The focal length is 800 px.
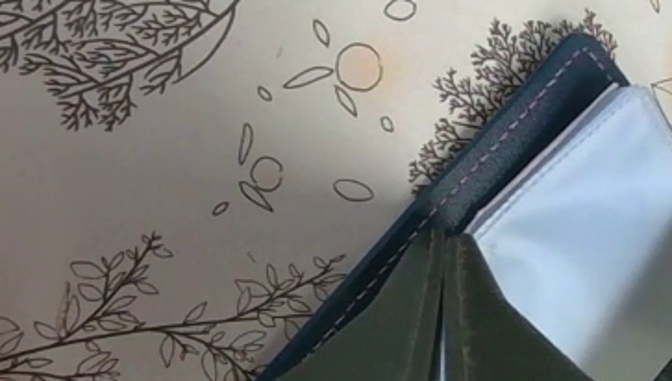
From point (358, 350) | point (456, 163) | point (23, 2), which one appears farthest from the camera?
point (456, 163)

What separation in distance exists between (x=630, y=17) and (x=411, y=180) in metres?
0.063

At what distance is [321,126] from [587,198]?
2.28 inches

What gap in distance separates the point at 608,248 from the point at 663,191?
0.019 metres

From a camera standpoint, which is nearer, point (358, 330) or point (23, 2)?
point (358, 330)

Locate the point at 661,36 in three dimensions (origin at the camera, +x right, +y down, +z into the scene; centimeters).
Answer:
(7.4, -3.5, 17.0)

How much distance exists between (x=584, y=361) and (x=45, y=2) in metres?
0.122

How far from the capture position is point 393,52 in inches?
5.85

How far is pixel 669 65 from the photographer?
0.565ft

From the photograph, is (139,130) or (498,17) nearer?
(139,130)

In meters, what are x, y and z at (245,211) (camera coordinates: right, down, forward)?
(-0.015, 0.004, 0.142)

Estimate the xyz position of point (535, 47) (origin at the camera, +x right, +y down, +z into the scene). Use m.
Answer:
(0.041, -0.030, 0.159)

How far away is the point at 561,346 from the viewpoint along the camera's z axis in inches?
6.37

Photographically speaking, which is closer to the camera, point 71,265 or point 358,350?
point 358,350

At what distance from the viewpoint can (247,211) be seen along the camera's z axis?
0.467 ft

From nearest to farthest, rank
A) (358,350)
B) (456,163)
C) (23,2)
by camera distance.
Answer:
(358,350)
(23,2)
(456,163)

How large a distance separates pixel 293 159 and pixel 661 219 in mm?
82

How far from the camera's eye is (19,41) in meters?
0.127

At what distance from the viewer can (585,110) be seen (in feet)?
0.527

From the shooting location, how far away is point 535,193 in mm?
155

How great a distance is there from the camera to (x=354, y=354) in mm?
90

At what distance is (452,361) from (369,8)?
7.8 centimetres

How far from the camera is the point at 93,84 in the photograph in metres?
0.132
